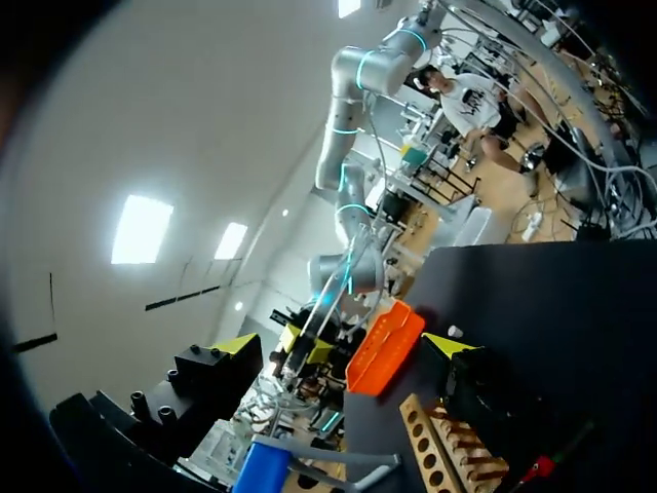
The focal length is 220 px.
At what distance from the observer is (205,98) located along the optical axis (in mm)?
1204

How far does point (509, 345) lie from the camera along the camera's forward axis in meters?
0.237

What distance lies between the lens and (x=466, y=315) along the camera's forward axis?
39.1cm

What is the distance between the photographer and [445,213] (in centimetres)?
230.4

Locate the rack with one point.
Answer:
[451,463]

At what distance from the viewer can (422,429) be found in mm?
220

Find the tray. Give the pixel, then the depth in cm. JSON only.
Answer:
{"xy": [385, 346], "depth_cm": 52.0}

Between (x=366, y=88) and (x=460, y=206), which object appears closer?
(x=366, y=88)

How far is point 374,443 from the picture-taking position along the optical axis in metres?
0.382

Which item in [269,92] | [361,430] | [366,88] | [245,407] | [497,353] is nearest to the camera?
[497,353]

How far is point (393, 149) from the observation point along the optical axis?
5330 mm

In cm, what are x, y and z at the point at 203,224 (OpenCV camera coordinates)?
(-164.0, -39.8, 225.6)

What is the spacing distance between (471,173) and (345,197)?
2.880m

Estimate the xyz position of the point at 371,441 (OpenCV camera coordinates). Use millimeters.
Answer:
(80, 462, 398)

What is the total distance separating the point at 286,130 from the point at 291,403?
3.931 meters

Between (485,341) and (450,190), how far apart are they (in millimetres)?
3472

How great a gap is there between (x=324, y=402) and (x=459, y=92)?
3.486m

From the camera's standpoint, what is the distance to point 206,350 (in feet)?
0.224

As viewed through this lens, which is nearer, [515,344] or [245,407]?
[515,344]
